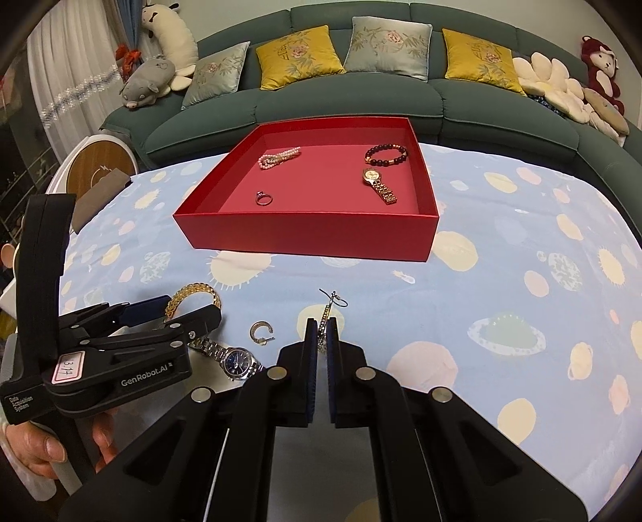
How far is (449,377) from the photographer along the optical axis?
133 mm

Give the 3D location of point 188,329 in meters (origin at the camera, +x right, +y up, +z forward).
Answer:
(-0.085, -0.044, 0.138)

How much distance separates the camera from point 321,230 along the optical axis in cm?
19.1

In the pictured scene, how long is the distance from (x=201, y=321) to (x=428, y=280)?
0.172m

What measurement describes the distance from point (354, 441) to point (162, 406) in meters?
0.145

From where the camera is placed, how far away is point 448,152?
0.318 metres

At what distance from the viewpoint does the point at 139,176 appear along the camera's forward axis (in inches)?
18.99

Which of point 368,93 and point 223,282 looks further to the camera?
point 368,93

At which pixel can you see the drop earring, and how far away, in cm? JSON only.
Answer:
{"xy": [327, 311], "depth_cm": 18.0}

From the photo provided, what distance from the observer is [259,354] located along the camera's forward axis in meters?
0.164

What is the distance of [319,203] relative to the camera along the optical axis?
0.881ft

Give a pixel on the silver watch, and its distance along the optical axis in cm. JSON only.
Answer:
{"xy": [236, 361], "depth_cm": 15.9}

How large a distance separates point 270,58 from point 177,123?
1.892 feet

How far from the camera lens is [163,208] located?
1.087ft

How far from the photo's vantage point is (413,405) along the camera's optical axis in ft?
0.208

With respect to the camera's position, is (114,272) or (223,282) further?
(114,272)

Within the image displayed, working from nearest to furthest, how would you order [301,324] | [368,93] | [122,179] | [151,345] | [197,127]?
1. [151,345]
2. [301,324]
3. [122,179]
4. [368,93]
5. [197,127]

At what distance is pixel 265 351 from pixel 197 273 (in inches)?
4.53

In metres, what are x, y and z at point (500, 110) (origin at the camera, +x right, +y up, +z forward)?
(0.657, 0.549, 0.594)
